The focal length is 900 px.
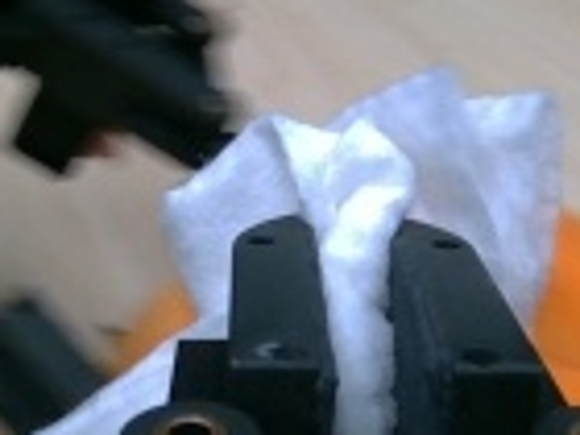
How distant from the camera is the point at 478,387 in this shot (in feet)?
0.235

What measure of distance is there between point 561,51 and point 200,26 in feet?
0.873

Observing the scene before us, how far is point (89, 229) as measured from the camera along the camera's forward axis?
30.3cm

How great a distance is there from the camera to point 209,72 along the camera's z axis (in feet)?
0.649

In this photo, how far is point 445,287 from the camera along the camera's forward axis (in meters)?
0.086

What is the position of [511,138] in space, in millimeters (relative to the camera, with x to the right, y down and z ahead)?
(32, -11, 131)

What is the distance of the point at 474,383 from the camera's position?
0.234ft

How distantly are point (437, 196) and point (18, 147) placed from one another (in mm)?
129

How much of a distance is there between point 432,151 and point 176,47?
0.088 metres

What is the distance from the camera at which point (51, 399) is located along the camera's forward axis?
0.466 feet

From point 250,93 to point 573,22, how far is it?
6.77 inches

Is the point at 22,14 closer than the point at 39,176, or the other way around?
the point at 22,14

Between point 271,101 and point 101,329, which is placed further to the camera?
point 271,101

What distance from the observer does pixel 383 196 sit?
10.9 centimetres

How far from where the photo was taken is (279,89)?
375 millimetres

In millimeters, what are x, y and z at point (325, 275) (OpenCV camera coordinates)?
(4, 6, 97)
